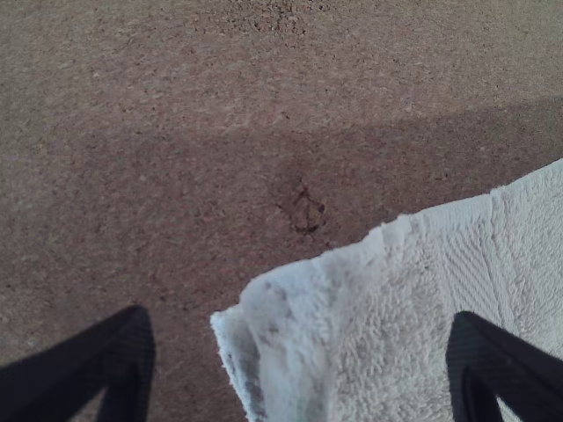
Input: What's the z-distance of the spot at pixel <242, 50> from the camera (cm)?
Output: approx. 15.1 centimeters
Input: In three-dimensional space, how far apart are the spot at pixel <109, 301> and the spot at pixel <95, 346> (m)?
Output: approx. 0.061 meters
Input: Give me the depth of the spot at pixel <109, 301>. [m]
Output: approx. 0.127 meters
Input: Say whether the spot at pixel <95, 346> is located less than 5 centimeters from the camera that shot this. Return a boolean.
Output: false
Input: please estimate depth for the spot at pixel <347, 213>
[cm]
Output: approx. 15.0 centimeters
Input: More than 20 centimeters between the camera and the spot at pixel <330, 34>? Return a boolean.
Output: false
